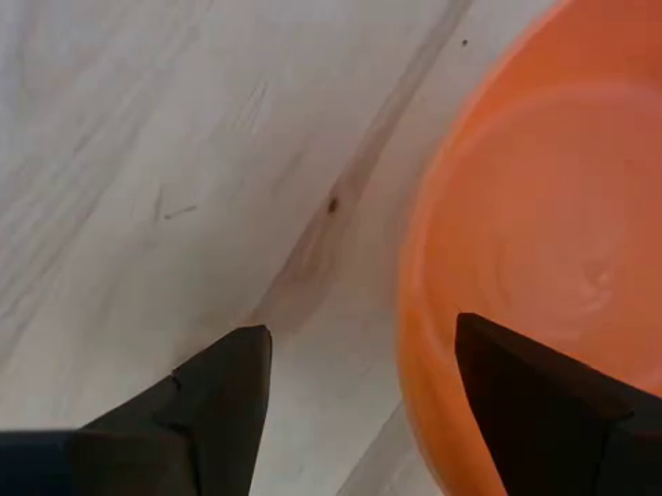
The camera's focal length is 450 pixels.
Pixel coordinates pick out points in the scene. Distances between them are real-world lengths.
[request] how far between pixel (32, 335) and pixel (475, 76)
[reply] about 14.3 centimetres
[request] How far away from the viewer does pixel (475, 76) sit?
[reply] about 12.5 centimetres
[request] Could you estimate how far pixel (297, 422) is from the camera?
[reply] about 13.4 centimetres
